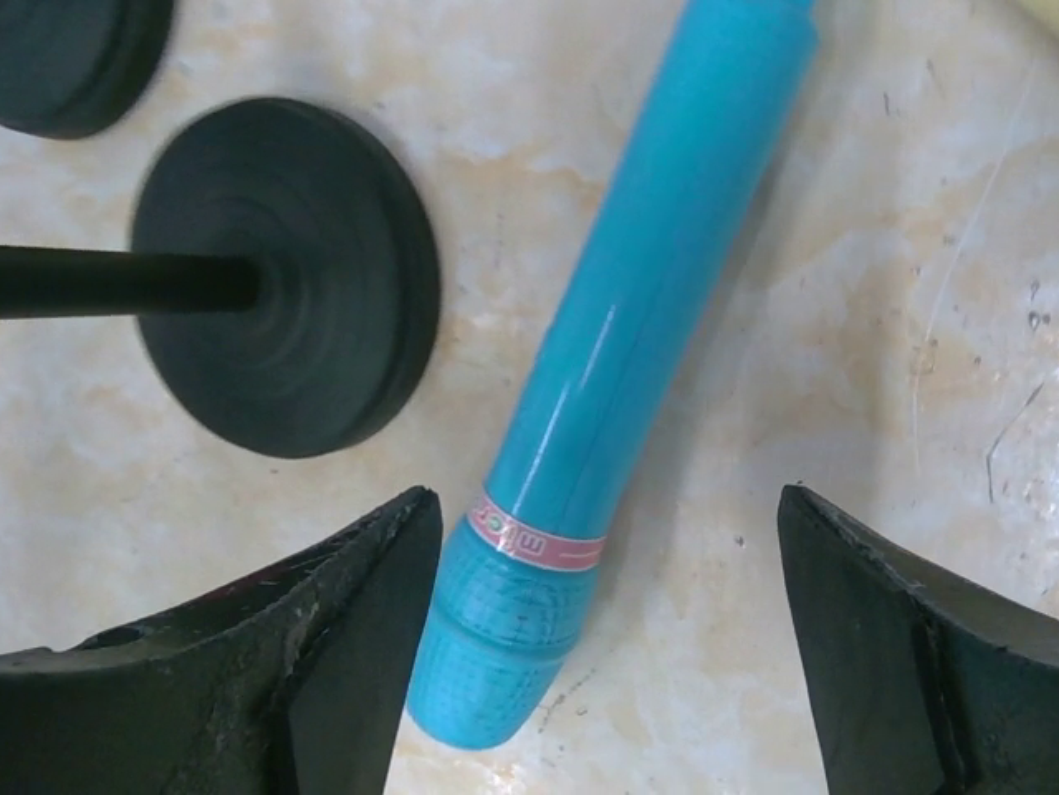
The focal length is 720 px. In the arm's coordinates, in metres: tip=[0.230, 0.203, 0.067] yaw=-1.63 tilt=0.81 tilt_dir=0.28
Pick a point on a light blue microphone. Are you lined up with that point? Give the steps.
Light blue microphone: at (517, 575)
Going straight down, the gripper lands at: (677, 455)
Gap right in the picture ≈ -0.030 m
Gap up in the picture ≈ -0.026 m
Picture right, in the arm's axes = (cos(yaw), sin(yaw)) = (cos(-1.63), sin(-1.63)) = (-0.059, -0.998)
Picture up, in the arm's axes = (-sin(yaw), cos(yaw)) = (0.998, -0.059)
Move = gap right * picture right + gap up * picture up = -0.030 * (-0.059, -0.998) + (-0.026) * (0.998, -0.059) = (-0.024, 0.031) m
Target = tip + move = (0.230, 0.203) + (-0.024, 0.031) = (0.206, 0.234) m
Length of the move = sqrt((-0.024)^2 + 0.031^2) = 0.039 m
Lined up (within 0.02 m)? 0.039 >= 0.02, so no
